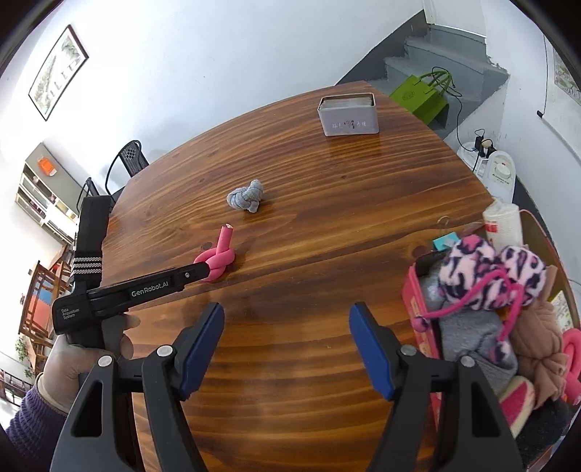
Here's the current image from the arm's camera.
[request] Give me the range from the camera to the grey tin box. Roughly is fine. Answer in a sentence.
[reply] Its depth is about 34 centimetres.
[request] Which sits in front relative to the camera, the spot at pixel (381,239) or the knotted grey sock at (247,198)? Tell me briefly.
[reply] The spot at pixel (381,239), by the look of it.
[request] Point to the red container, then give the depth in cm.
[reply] (410,292), 16 centimetres
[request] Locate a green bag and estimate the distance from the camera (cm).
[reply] (423,94), 72 centimetres
